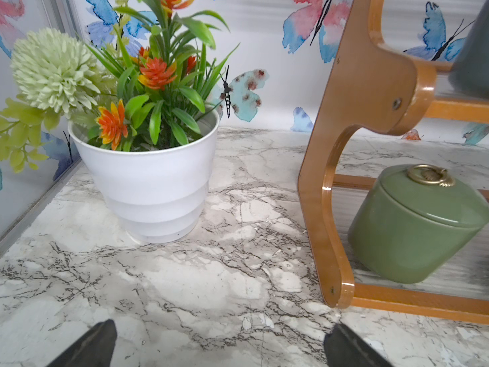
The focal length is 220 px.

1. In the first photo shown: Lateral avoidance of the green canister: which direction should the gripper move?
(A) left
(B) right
(A)
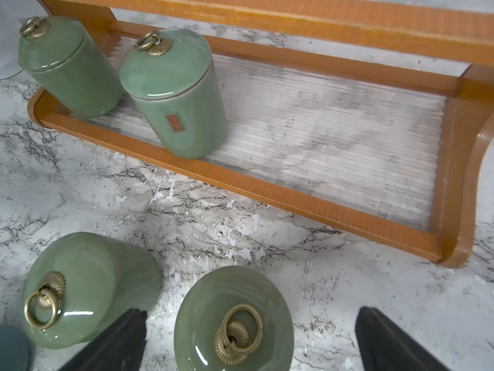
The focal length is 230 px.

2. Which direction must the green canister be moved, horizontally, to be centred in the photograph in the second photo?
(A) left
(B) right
(B)
